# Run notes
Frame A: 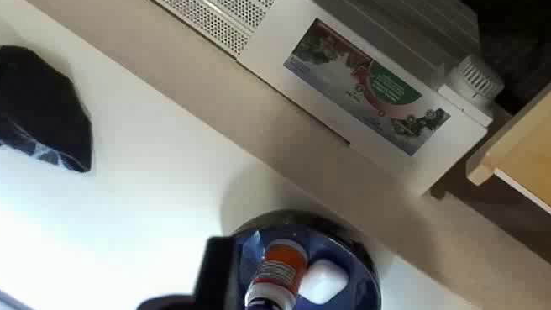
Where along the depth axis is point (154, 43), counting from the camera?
approx. 0.70 meters
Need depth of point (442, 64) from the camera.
approx. 0.77 meters
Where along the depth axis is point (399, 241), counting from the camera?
approx. 0.67 meters
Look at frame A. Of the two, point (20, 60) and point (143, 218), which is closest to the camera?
point (20, 60)
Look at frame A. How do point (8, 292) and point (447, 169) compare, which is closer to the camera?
point (447, 169)
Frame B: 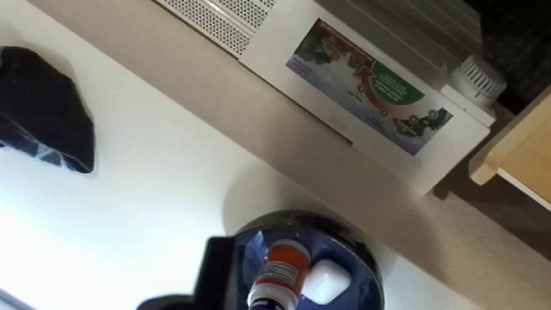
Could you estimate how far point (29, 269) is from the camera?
approx. 0.86 meters
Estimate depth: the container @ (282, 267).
approx. 0.65 meters
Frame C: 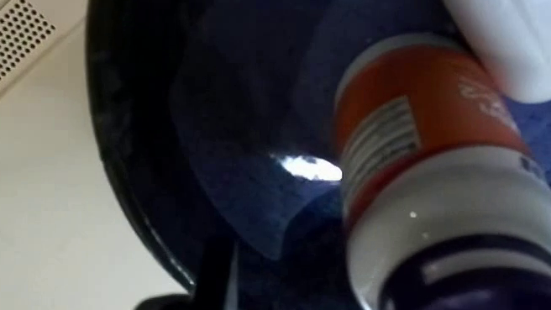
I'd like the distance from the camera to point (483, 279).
approx. 0.12 meters
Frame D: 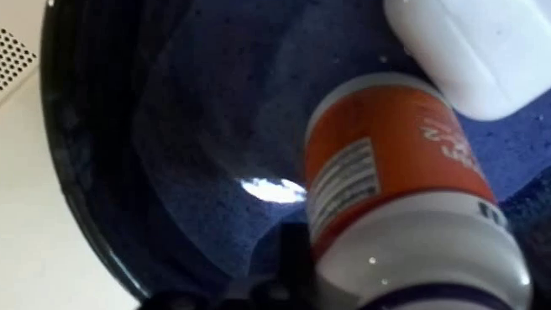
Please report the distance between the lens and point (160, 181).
approx. 0.19 meters
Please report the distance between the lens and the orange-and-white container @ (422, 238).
approx. 0.14 meters
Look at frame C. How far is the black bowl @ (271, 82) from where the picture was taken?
approx. 0.19 meters
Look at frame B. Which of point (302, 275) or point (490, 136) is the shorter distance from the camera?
point (302, 275)
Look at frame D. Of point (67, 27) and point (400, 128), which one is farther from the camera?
point (400, 128)
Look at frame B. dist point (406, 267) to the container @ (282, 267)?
approx. 0.13 meters
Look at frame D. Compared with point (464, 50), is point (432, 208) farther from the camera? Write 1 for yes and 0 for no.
0
